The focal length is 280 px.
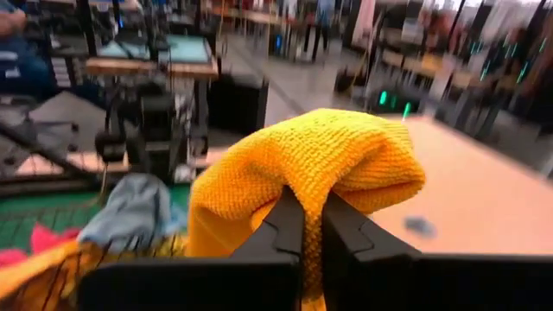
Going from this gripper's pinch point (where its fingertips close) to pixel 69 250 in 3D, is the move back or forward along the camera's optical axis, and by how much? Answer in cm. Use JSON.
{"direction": "forward", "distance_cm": 28.2}

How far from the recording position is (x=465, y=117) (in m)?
3.314

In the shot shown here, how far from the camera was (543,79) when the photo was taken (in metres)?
3.329

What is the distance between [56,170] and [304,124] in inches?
31.23

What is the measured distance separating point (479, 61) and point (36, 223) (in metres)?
4.575

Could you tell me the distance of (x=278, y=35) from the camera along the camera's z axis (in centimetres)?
552.9

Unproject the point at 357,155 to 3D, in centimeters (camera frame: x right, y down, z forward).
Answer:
(2.8, 0.0, 9.8)

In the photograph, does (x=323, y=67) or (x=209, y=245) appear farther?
(x=323, y=67)

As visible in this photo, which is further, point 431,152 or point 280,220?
point 431,152

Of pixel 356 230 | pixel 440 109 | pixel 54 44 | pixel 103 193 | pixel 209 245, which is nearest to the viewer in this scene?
pixel 356 230

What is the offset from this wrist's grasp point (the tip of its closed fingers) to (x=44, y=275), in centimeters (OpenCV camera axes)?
(-30.5, 13.5, 24.4)

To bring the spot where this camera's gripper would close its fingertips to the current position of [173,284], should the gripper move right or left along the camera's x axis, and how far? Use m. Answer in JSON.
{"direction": "left", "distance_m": 0.023}

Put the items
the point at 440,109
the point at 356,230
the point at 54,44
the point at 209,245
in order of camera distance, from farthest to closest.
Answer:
the point at 440,109
the point at 54,44
the point at 209,245
the point at 356,230

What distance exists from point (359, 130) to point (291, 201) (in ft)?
0.122

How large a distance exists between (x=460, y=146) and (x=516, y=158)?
2743 mm

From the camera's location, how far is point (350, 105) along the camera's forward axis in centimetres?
417.8

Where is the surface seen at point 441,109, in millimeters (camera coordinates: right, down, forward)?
(2027, -553, 3388)

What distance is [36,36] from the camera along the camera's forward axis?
5.469 feet

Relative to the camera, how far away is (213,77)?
1.852 metres

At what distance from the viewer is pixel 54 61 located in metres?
1.745

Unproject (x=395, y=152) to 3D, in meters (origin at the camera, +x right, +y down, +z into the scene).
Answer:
(0.045, -0.001, 0.104)

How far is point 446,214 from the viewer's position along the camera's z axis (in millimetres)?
726

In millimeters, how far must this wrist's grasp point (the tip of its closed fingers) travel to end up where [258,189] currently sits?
18

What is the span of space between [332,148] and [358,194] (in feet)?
0.095

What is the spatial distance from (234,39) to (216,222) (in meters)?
6.076

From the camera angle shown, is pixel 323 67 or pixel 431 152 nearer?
pixel 431 152

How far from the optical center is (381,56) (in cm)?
426.6
